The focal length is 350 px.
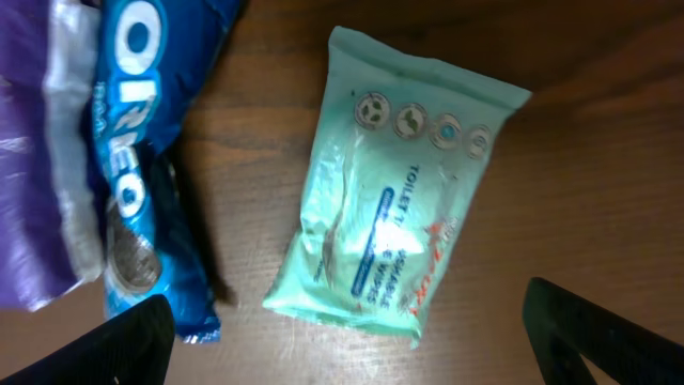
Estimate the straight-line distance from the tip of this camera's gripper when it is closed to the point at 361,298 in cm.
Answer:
5.4

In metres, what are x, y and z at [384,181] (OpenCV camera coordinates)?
(0.018, -0.004, 0.141)

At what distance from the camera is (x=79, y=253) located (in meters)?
0.149

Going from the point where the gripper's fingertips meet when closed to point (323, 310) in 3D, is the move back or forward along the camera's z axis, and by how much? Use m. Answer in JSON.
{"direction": "forward", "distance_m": 0.054}

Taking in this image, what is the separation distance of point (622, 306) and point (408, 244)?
0.128 metres

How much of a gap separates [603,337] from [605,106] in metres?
0.136

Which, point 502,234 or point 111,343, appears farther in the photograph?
point 502,234

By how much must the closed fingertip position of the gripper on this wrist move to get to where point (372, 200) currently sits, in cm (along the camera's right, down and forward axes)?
(1.4, -3.1, 4.7)

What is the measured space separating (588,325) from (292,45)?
0.500 feet

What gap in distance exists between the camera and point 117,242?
15.2cm

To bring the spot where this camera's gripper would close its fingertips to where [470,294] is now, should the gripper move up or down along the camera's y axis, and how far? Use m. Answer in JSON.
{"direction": "down", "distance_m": 0.019}

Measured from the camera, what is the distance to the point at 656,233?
17.0 centimetres

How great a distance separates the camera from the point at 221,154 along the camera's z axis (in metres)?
0.175

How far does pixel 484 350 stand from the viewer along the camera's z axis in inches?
7.34

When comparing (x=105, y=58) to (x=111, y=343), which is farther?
(x=105, y=58)

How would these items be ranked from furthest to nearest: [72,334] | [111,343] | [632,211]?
1. [72,334]
2. [632,211]
3. [111,343]

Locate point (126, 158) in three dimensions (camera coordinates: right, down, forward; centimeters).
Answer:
(-8.3, -1.3, 13.4)

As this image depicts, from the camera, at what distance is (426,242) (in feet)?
0.471

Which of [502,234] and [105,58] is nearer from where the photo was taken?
[105,58]

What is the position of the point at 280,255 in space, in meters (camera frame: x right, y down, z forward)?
(-0.031, 0.034, 0.183)

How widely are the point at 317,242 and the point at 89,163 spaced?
0.105 metres

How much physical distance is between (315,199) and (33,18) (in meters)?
0.122

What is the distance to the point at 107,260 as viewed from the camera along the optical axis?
15.7cm

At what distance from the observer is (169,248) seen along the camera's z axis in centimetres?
15.5

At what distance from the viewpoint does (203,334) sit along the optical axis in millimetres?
173

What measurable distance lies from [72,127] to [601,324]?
0.607 feet

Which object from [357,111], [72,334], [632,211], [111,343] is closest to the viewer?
[111,343]
